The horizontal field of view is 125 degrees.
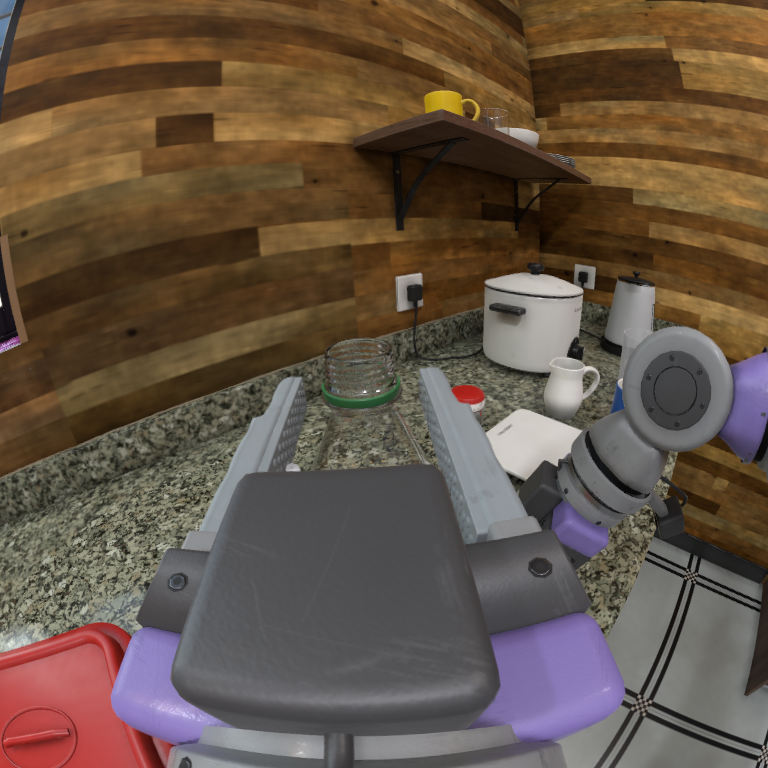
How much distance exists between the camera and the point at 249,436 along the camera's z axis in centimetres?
11.7

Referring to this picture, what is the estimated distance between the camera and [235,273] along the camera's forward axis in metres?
0.55

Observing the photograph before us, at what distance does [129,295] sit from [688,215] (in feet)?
4.82

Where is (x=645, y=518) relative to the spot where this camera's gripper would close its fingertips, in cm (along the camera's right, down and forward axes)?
(35.1, 17.3, 17.8)

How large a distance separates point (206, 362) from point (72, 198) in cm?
37.0

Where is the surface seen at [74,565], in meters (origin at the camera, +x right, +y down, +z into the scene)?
(-0.416, 0.244, 0.296)

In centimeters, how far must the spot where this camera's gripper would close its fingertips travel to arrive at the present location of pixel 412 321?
72.6

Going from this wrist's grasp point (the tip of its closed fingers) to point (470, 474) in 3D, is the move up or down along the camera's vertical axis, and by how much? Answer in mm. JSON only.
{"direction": "down", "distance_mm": 23}

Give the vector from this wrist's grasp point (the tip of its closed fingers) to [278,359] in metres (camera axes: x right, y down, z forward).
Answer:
(-0.194, -0.049, 0.491)

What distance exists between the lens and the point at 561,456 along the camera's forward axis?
462 mm

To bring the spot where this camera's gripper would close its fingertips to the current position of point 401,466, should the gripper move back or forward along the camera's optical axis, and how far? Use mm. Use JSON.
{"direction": "back", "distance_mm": 118}

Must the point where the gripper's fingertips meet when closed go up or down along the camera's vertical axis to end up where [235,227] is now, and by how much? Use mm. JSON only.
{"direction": "up", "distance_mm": 269}

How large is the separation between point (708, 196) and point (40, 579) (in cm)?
176.4

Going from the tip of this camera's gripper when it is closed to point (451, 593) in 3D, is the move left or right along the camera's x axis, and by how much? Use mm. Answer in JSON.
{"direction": "right", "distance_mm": 17}

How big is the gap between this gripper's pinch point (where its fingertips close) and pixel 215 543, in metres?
0.13

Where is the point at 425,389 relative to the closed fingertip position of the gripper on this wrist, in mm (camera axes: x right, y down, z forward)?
(28, 0, -19)

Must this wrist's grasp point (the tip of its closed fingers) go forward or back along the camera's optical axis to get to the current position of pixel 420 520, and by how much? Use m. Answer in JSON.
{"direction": "back", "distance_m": 0.129}

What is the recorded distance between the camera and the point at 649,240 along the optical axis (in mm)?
880

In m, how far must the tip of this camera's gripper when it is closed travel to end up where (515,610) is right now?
0.13

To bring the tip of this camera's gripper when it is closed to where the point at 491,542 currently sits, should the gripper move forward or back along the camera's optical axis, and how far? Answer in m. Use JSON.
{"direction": "back", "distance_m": 0.108}
